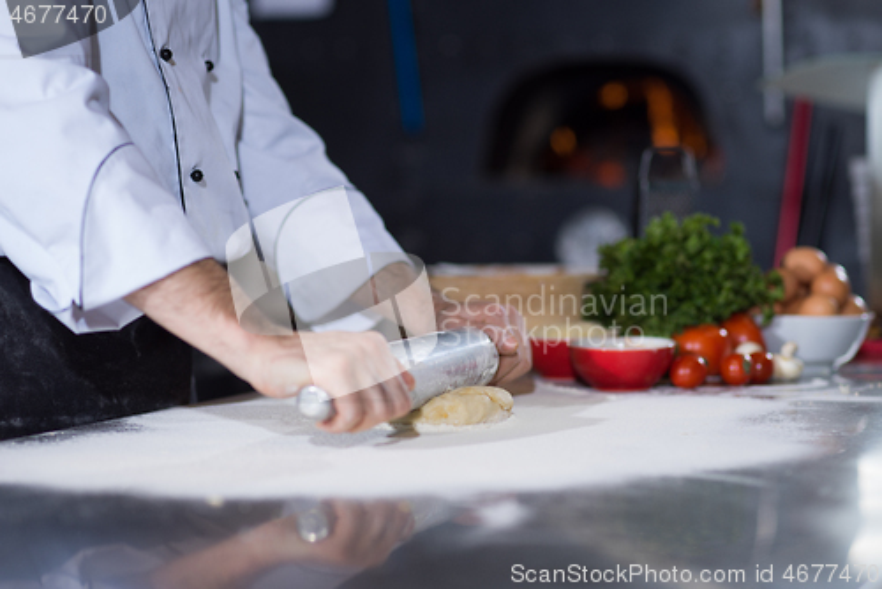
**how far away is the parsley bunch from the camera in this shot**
163 cm

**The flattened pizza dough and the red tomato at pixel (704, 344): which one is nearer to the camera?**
the flattened pizza dough

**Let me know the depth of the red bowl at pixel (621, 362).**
150 cm

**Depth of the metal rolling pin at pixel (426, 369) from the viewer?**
127 cm

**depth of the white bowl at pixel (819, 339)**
164 cm

